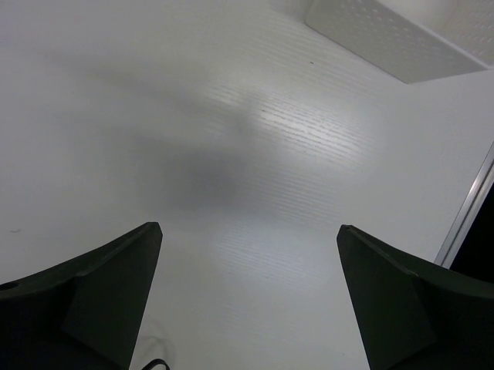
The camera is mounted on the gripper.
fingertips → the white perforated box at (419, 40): 17.7 cm.
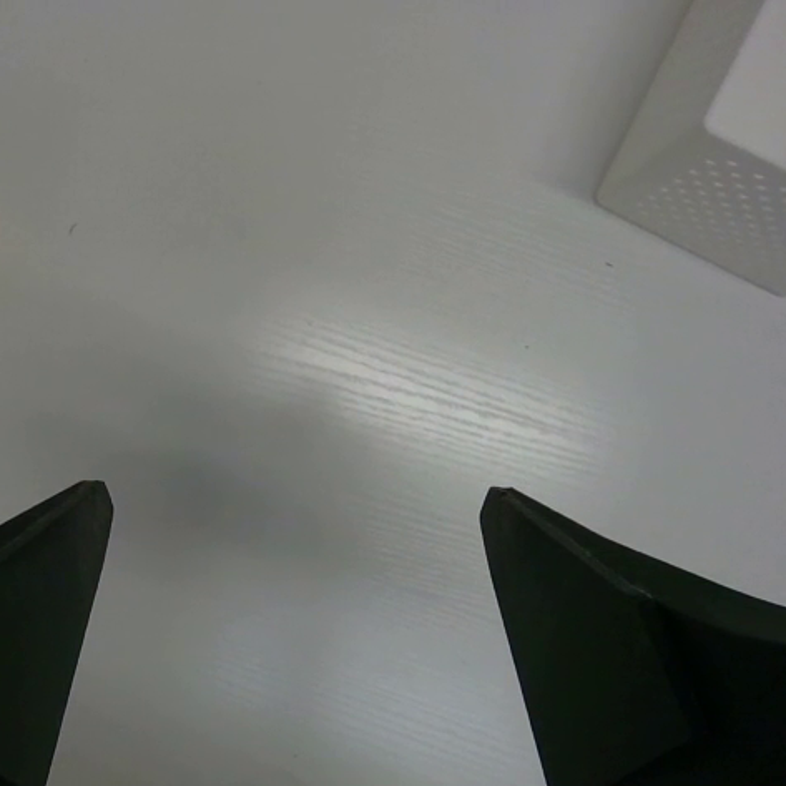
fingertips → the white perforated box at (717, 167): 24.6 cm.
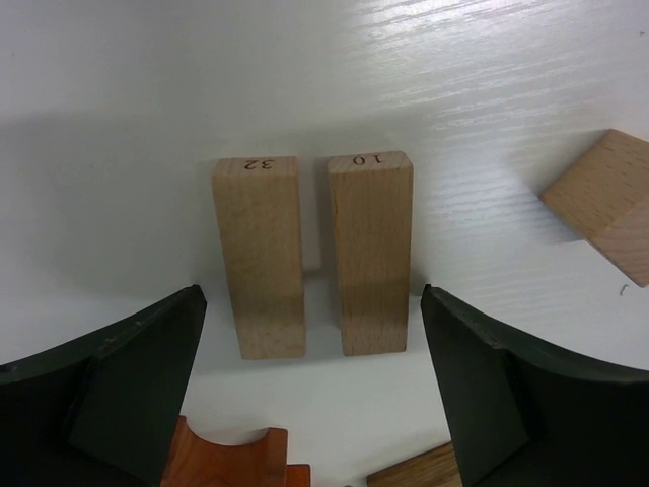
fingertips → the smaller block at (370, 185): 5.2 cm.
